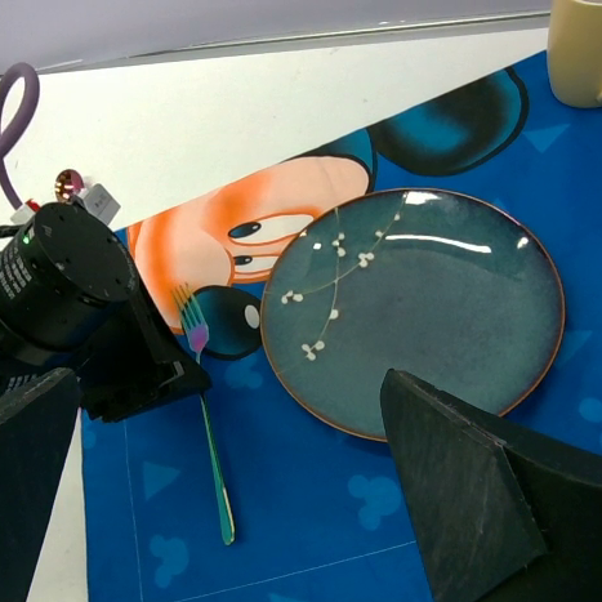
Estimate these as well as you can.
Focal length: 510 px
(1) Which sideways direction should the gripper take to line up with the blue cartoon-mouse placemat near (324, 548)?
Solution: right
(2) To get to the yellow mug near (596, 38) in this view, which way must the fork near (195, 325) slide, left or right?
Solution: right
(3) in the photo, which way should the gripper shift sideways to get in line with the dark teal plate near (424, 282)?
Solution: right
(4) Judging by the image, which way, down or up, should the blue cartoon-mouse placemat near (324, 548) go to reach the yellow mug near (596, 38)?
Solution: up
(5) To reach the dark teal plate near (424, 282) in this image, which way should the blue cartoon-mouse placemat near (324, 548) go vertically?
Solution: up
(6) Would a 10 cm forward shift leave the gripper's fingertips beyond the fork near (195, 325)? Return a boolean.
Solution: false
